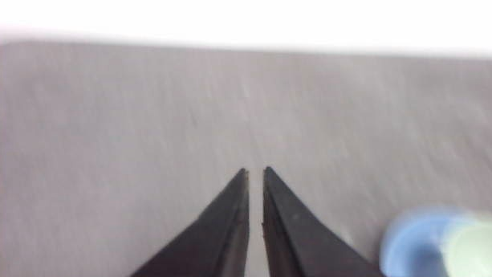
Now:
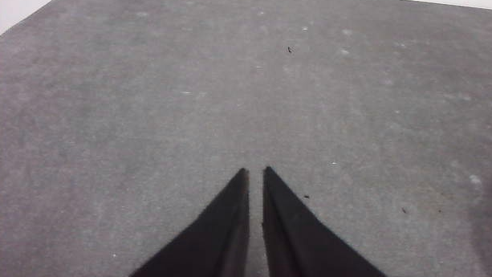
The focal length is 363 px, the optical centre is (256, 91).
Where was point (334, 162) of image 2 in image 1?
hidden
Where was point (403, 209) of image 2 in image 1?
hidden
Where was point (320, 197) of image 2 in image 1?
hidden
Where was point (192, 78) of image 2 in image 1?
[93, 156]
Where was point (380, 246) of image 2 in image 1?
out of view
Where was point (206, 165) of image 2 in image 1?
[109, 254]
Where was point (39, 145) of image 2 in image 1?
out of view
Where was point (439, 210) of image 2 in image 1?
hidden
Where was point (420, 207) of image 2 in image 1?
hidden
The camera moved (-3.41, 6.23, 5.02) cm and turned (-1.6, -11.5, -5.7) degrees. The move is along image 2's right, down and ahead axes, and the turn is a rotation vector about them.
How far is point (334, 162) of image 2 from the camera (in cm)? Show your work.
Same point in image 1: hidden, so can't triangulate
Estimated depth ~ 31.0 cm
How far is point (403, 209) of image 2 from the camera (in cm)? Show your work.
Same point in image 1: hidden, so can't triangulate
Estimated depth ~ 27.5 cm
